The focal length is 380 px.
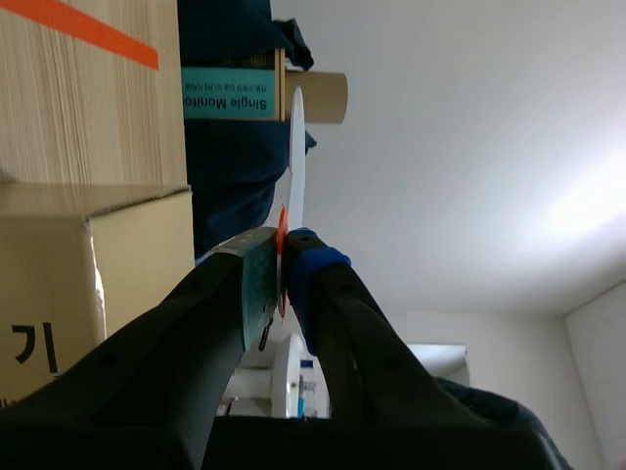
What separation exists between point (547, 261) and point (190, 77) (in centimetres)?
180.8

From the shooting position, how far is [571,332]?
2.265 m

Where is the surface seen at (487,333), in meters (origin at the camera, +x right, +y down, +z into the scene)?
(1.055, 0.631, 2.385)

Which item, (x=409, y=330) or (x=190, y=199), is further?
(x=409, y=330)

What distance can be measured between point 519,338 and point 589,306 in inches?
16.98

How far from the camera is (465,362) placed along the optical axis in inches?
93.53

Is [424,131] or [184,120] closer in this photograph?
[184,120]

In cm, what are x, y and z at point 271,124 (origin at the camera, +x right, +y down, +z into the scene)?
(-6.6, -14.8, 52.7)

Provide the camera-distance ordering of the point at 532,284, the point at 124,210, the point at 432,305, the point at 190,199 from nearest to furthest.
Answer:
the point at 124,210 < the point at 190,199 < the point at 532,284 < the point at 432,305

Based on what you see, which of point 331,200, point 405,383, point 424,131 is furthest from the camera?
point 331,200

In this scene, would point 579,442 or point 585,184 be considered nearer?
point 585,184

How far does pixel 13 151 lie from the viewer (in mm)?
219

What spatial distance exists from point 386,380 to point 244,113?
0.520m

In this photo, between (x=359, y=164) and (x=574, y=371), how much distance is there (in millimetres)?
1957

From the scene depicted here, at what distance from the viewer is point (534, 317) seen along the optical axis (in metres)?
2.382

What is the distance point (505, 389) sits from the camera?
2246 millimetres

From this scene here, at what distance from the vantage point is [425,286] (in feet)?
7.049

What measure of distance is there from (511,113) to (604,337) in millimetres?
1579

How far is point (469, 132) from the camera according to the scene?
116.8cm

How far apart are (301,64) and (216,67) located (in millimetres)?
129

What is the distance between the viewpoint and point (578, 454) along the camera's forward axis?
6.782 ft

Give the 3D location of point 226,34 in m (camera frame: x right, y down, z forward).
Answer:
(-0.119, -0.253, 0.486)

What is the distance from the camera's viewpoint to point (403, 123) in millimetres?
1160
